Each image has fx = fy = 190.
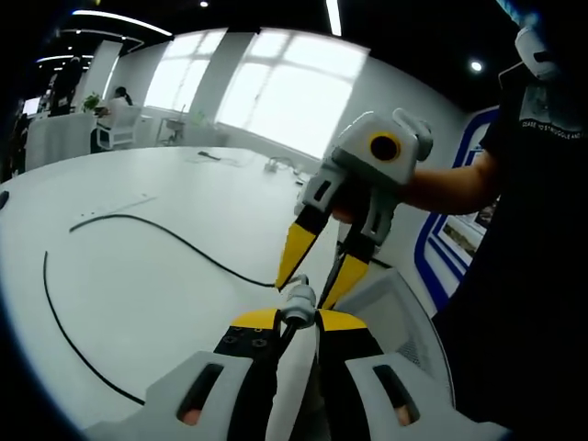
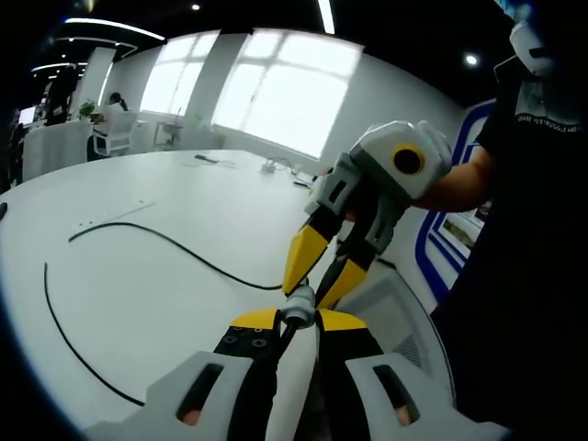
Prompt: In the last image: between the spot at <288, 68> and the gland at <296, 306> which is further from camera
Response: The spot at <288, 68>.

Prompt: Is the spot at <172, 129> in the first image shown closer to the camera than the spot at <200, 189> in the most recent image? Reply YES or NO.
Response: NO.

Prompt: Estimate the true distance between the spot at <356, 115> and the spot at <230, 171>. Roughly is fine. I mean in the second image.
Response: 6 feet.

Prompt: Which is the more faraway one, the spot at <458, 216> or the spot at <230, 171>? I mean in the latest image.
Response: The spot at <458, 216>.

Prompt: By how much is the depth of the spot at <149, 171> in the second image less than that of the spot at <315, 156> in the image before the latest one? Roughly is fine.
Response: 5 feet.

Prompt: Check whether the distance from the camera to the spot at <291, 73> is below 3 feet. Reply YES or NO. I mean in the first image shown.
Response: NO.

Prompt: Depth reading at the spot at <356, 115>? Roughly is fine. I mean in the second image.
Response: 7 feet.

